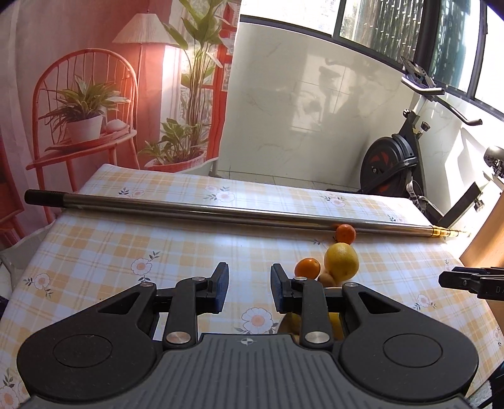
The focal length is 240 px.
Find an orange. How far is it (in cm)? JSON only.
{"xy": [308, 267], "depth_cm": 32.2}
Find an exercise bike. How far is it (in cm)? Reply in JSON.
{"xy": [392, 166], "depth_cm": 113.0}
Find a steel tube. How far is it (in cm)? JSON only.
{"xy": [119, 206], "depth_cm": 37.9}
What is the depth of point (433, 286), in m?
0.353
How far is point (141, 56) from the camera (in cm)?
65.8
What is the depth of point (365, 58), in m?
1.124
